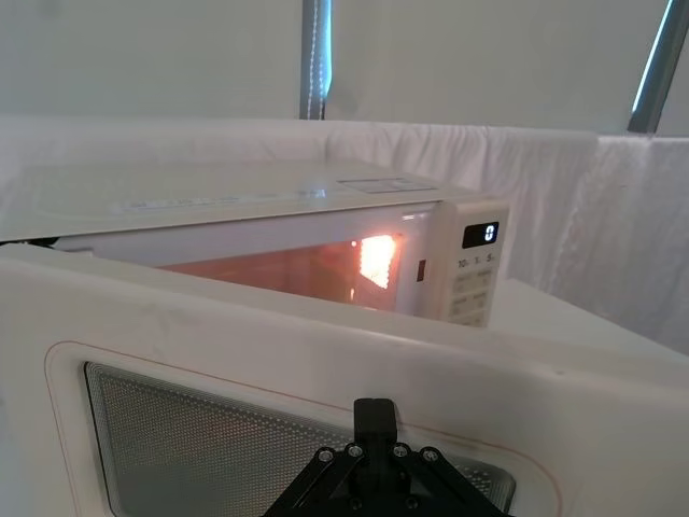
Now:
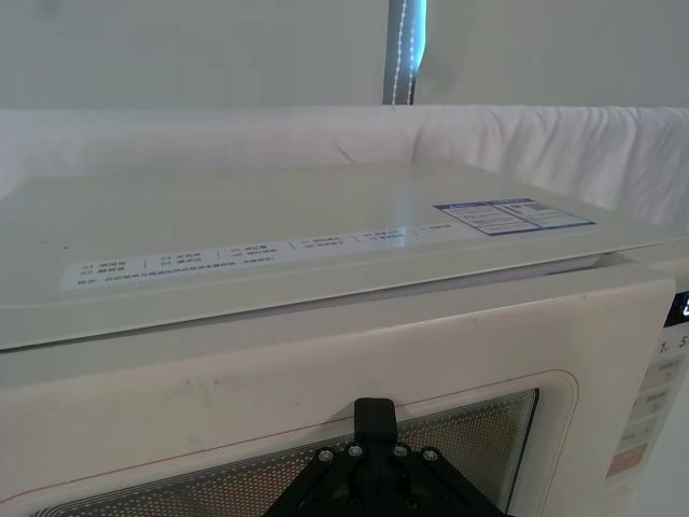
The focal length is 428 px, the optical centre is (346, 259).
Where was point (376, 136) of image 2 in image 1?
[295, 141]
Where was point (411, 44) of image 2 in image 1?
[320, 75]
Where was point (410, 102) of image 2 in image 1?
[321, 119]
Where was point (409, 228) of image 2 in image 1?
[318, 188]
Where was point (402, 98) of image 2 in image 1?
[314, 116]
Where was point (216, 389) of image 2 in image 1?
[217, 246]
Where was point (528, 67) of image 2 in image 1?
[413, 95]
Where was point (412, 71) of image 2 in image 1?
[322, 96]
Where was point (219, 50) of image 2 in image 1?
[162, 74]
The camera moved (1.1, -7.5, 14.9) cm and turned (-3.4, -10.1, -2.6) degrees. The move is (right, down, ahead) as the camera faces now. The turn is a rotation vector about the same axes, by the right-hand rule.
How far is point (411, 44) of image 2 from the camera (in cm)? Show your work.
Match in image 1: (320, 75)
Lens distortion: small
With the camera's turn undone = (320, 75) rotated by (3.4, 10.1, 2.6) degrees = (405, 43)
Disparity in x = 405 − 411 = -6 px, too small to triangulate
Estimated depth ≈ 68.4 cm
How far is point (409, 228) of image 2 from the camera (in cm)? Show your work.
Match in image 1: (318, 188)
Lens distortion: small
With the camera's turn undone = (318, 188) rotated by (3.4, 10.1, 2.6) degrees = (398, 162)
Disparity in y = 162 − 228 = -66 px
Pixels from centre = 162 − 259 = -97 px
Depth = (focal length × move down − pixels from centre × move ahead) ÷ disparity = (428 × (-7.5) − (-97) × 14.9) ÷ (-66) = (-3210 − (-1445.3)) ÷ (-66) = -1764.7 ÷ (-66) = 26.7 cm
